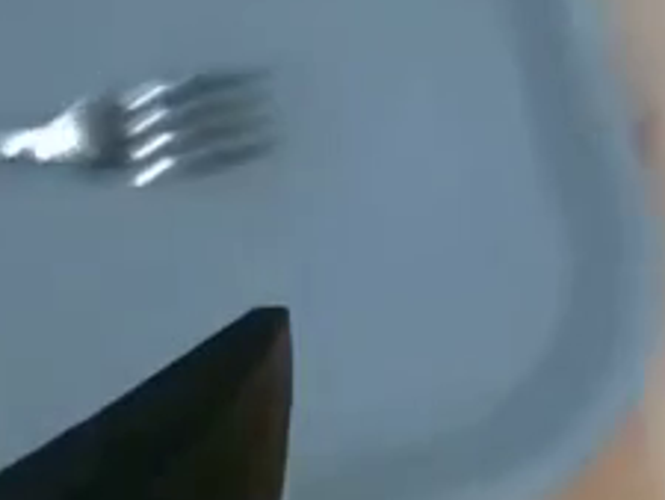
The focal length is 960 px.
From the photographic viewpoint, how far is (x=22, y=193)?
26.9 centimetres

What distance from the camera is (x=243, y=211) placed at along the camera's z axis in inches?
10.69

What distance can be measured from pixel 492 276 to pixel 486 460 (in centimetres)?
5.1

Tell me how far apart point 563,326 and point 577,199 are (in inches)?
1.46

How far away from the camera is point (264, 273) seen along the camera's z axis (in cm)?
27.3

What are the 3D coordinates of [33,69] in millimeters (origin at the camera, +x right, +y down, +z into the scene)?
(-82, -50, 268)

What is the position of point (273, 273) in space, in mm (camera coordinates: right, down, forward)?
(-16, 6, 273)

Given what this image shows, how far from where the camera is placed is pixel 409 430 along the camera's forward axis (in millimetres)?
276

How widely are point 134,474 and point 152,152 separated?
0.208 metres

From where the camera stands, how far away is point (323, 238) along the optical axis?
273 mm

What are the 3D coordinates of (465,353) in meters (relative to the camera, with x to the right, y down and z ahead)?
(0.039, 0.029, 0.276)

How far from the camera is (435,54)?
10.72 inches

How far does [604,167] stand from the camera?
258mm

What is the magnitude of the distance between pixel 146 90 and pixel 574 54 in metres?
0.119

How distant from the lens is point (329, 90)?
0.271 meters

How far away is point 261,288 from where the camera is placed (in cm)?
27.3

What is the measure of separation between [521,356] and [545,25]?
0.095m

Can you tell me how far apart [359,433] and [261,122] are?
9.2 cm
